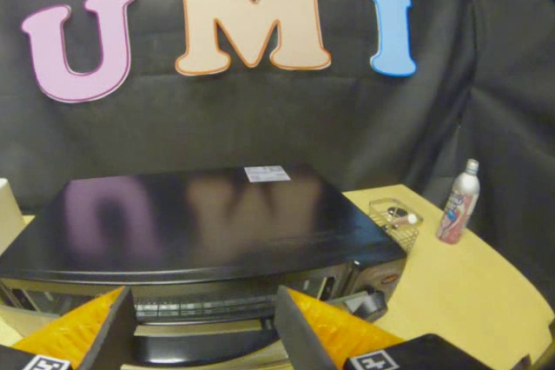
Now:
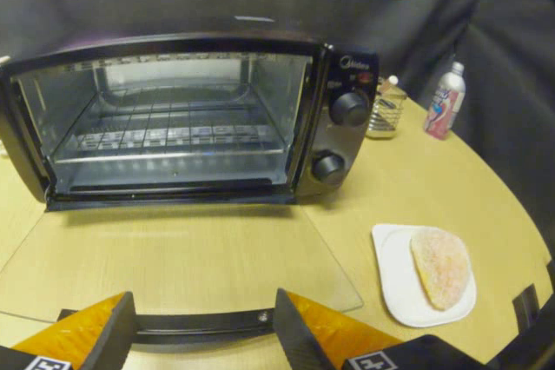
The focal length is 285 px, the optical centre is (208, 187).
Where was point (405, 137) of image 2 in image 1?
[417, 253]
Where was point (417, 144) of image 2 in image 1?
[429, 256]
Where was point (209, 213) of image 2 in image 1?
out of view
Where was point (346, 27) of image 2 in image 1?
[355, 128]
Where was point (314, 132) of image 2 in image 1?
hidden
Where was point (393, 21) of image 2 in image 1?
[401, 111]
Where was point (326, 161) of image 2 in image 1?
hidden
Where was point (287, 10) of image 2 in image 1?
[294, 120]
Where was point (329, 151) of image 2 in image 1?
hidden
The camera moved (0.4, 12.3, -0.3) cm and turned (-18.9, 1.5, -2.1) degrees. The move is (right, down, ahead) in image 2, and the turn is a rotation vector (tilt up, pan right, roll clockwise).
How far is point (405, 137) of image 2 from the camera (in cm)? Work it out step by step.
In image 1: (417, 253)
Lens distortion: too large to triangulate
Estimated depth ≈ 44.6 cm
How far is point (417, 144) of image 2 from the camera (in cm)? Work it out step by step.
In image 1: (429, 256)
Lens distortion: too large to triangulate
Estimated depth ≈ 43.2 cm
